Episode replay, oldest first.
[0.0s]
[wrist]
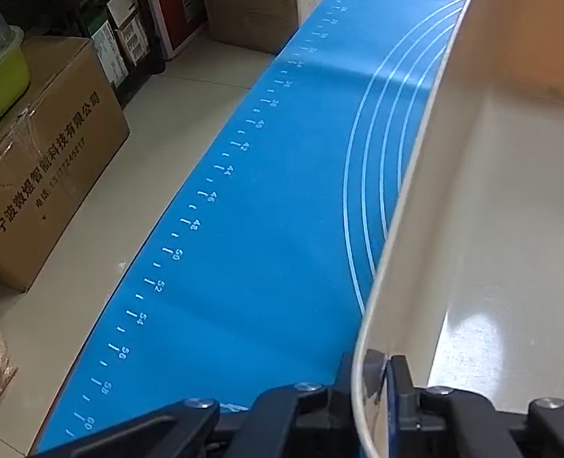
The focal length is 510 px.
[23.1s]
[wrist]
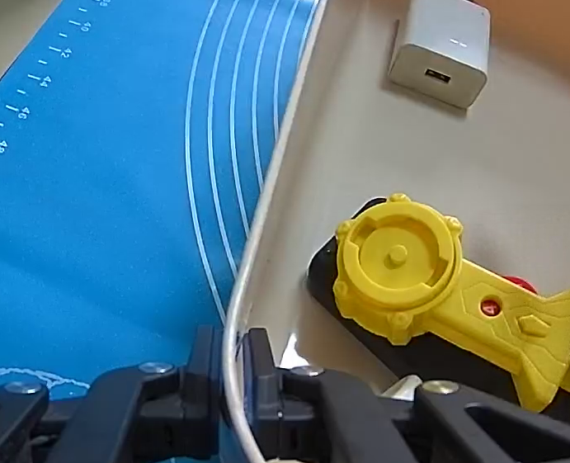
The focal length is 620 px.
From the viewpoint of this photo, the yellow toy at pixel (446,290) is 8.4 inches away.
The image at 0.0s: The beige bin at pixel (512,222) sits 9.9 inches from the camera.
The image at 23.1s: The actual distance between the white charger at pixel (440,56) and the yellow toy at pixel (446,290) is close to 4.8 inches.
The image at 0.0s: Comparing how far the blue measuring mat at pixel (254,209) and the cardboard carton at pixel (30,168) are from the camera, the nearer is the blue measuring mat.
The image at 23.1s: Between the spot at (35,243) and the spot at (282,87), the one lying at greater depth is the spot at (282,87).
